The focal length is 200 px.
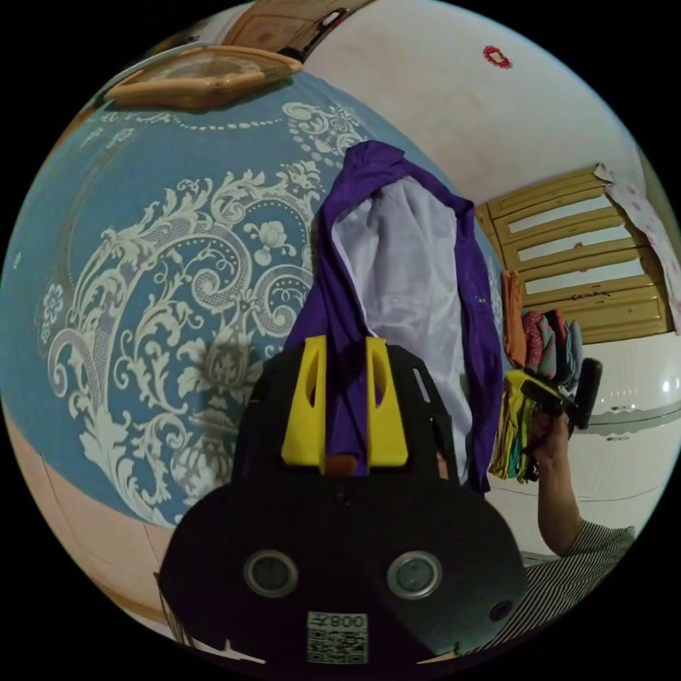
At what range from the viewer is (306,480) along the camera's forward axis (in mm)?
51

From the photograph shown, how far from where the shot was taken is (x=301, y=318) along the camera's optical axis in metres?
0.193

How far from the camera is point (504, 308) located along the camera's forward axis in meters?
0.674

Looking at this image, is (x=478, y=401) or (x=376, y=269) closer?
(x=376, y=269)

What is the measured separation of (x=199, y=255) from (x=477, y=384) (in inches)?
21.74

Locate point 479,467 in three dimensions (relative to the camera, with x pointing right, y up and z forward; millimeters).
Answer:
(335, -299, 375)

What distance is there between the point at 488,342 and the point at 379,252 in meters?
0.427

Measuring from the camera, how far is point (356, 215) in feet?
0.810

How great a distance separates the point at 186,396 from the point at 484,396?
55.0 centimetres

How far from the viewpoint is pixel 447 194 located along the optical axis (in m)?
0.386

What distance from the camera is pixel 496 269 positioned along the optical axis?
0.706m

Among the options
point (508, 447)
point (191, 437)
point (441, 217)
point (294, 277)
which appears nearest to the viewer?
point (191, 437)

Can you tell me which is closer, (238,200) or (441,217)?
(238,200)

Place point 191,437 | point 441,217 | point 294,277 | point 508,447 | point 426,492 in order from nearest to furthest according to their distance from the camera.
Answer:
point 426,492, point 191,437, point 294,277, point 441,217, point 508,447

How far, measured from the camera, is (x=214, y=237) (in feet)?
0.493

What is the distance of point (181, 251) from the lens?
0.132 m

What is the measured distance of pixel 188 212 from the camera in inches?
5.22

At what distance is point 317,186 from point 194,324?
9.37 inches

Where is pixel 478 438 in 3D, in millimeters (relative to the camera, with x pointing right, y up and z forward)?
(320, -219, 384)

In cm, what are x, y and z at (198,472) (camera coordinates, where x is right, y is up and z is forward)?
(-13.0, -11.0, 12.6)

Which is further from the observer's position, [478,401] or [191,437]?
[478,401]

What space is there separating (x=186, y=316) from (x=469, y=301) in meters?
0.546

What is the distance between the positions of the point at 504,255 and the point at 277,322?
7.515 feet
